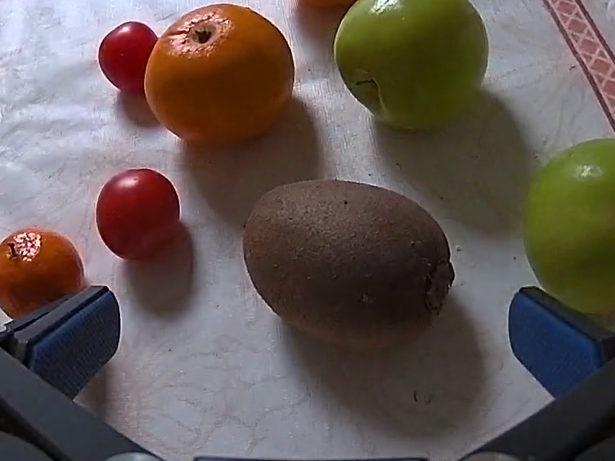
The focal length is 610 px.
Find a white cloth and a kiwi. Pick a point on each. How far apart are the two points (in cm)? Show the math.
White cloth: pixel (15, 136), depth ~ 28.1 cm
Kiwi: pixel (347, 263), depth ~ 17.0 cm
Offset across the image ~ 16.2 cm
Depth offset = 28.1 - 17.0 = 11.1 cm
Distance = sqrt(offset across the image**2 + depth offset**2) = sqrt(16.2**2 + 11.1**2) = 19.6 cm
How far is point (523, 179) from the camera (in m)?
0.210
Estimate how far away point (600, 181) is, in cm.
15.3
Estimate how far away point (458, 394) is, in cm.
17.2
